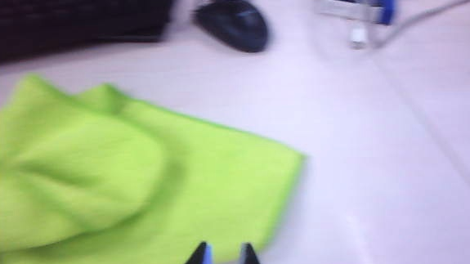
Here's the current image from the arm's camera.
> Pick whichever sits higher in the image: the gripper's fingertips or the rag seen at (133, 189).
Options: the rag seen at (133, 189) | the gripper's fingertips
the rag seen at (133, 189)
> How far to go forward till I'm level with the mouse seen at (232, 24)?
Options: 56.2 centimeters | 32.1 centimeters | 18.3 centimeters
32.1 centimeters
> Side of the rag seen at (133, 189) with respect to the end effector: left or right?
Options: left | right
left
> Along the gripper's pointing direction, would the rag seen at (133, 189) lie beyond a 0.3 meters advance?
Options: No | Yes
No
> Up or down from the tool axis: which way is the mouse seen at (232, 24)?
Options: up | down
down
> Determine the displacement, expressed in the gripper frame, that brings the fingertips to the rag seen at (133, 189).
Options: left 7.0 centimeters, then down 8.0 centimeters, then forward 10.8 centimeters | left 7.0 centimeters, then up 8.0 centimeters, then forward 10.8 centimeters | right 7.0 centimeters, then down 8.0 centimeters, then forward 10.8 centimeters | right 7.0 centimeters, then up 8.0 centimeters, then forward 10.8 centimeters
left 7.0 centimeters, then down 8.0 centimeters, then forward 10.8 centimeters
